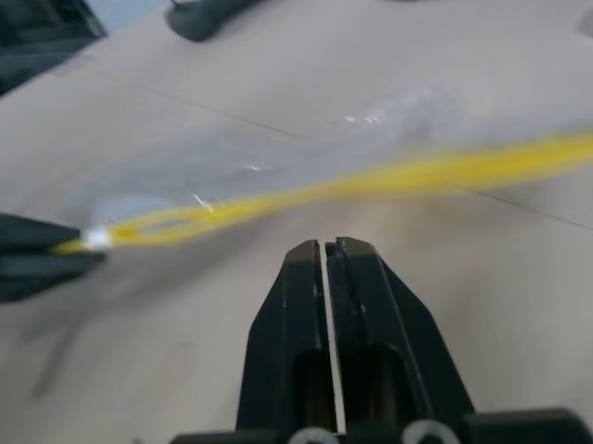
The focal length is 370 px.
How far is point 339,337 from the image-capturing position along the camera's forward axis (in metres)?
0.07

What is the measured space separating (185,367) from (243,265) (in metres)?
0.06

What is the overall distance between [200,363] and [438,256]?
0.414 ft

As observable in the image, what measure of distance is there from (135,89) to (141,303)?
0.943 feet

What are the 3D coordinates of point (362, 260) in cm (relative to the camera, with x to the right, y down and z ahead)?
(1.3, 0.8, 7.6)

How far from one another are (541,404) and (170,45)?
502mm

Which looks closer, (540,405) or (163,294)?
(540,405)

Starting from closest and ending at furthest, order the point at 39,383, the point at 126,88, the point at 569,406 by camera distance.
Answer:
the point at 569,406 → the point at 39,383 → the point at 126,88

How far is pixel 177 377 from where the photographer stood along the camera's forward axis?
172 millimetres

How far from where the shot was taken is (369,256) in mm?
77

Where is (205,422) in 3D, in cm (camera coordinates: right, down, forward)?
(-3.9, 8.6, 15.6)

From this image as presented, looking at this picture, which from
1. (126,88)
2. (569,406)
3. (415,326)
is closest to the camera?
(415,326)

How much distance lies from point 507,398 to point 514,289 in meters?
0.05

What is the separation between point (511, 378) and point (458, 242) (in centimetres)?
6.5

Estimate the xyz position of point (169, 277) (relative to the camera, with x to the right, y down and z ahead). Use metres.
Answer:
(-0.071, 0.031, 0.206)

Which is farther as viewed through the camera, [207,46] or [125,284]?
[207,46]

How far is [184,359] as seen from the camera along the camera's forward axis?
0.581 feet

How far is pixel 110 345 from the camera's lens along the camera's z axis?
191mm

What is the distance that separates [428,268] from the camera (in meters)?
0.18

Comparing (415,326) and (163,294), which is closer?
(415,326)

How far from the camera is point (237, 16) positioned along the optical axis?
46.9cm

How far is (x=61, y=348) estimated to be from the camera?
7.68 inches

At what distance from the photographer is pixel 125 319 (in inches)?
7.79
